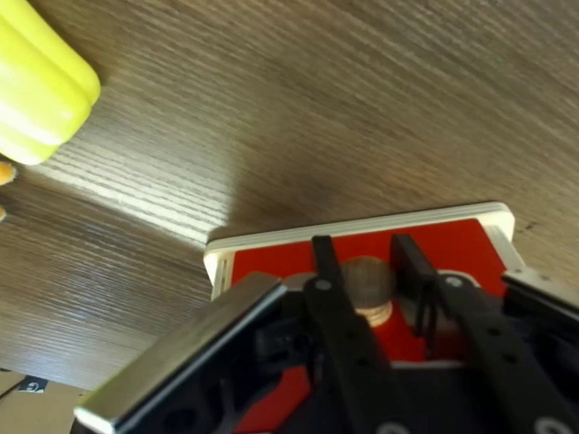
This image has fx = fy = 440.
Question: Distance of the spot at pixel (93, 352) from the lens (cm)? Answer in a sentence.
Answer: Along the camera's viewing axis, the spot at pixel (93, 352) is 29.1 cm out.

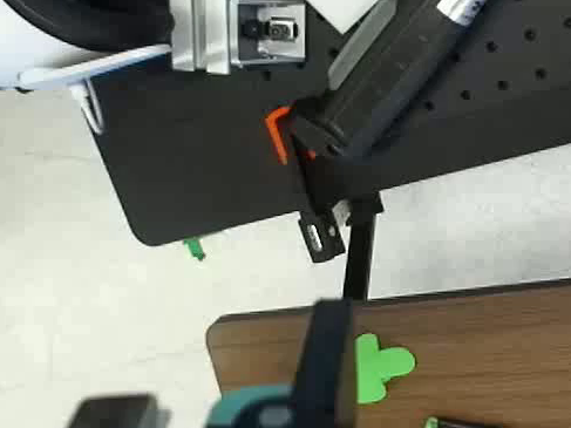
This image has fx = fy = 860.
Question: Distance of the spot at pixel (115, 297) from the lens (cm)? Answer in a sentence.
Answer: Along the camera's viewing axis, the spot at pixel (115, 297) is 169.7 cm out.

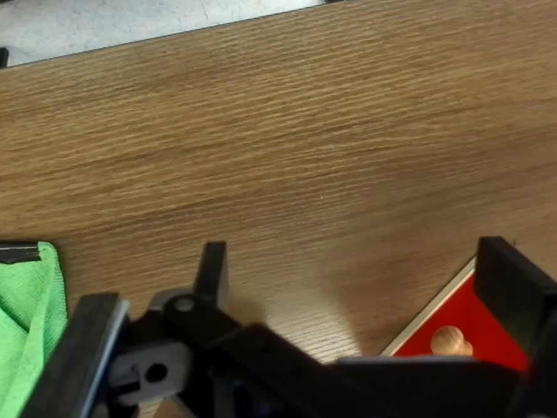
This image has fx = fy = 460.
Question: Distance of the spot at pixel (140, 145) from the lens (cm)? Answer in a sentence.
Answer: Along the camera's viewing axis, the spot at pixel (140, 145) is 30.0 cm out.

